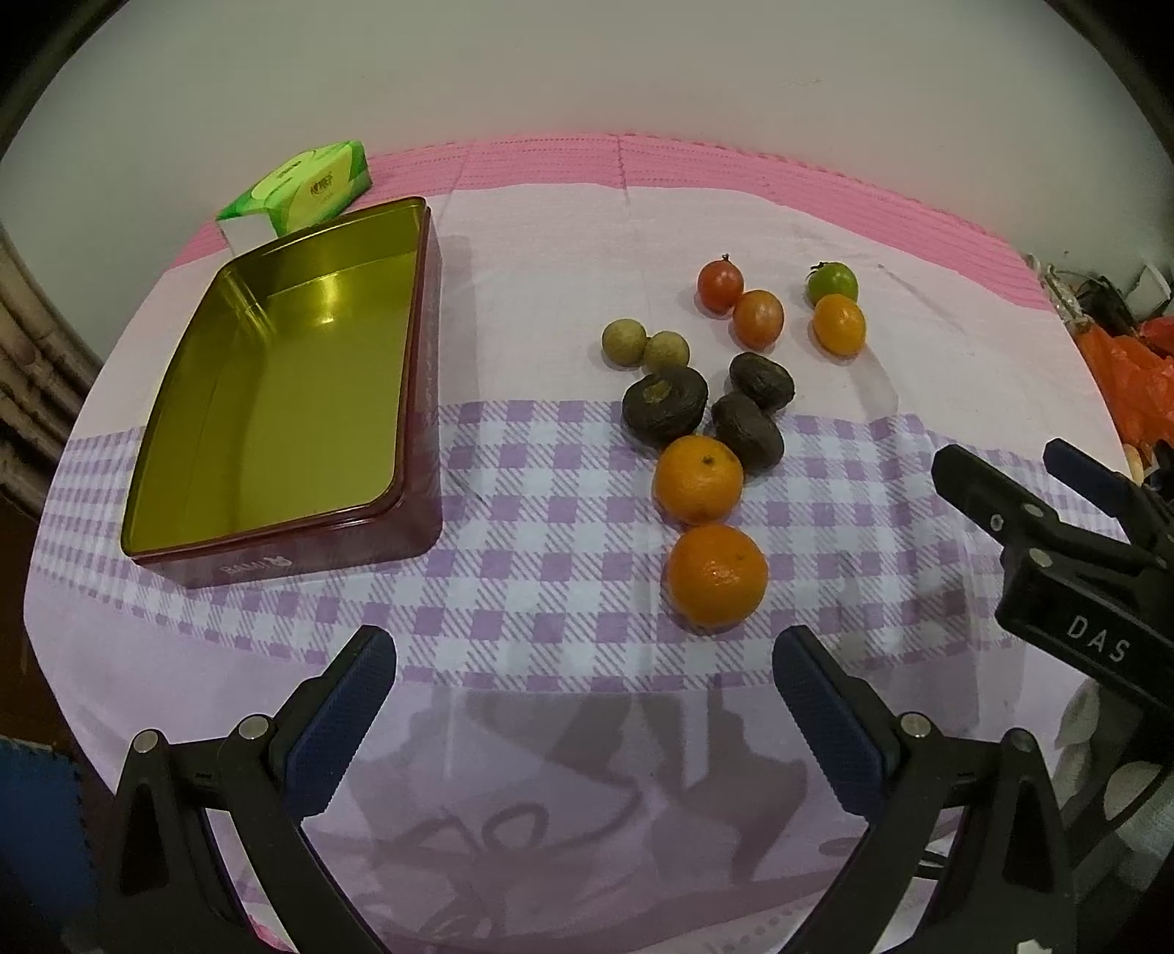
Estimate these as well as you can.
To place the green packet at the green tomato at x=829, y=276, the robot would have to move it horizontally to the right in the image.
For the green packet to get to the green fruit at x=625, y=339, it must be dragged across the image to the right.
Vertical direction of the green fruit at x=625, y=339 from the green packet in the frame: down
